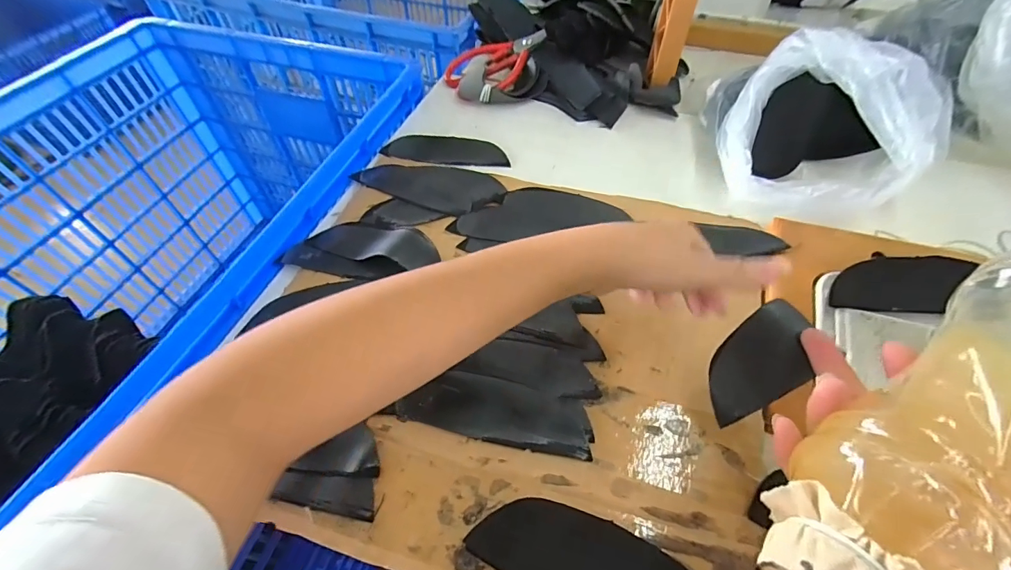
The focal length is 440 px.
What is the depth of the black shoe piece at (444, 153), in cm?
50.5
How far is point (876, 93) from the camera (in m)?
0.351
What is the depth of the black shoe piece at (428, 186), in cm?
45.5
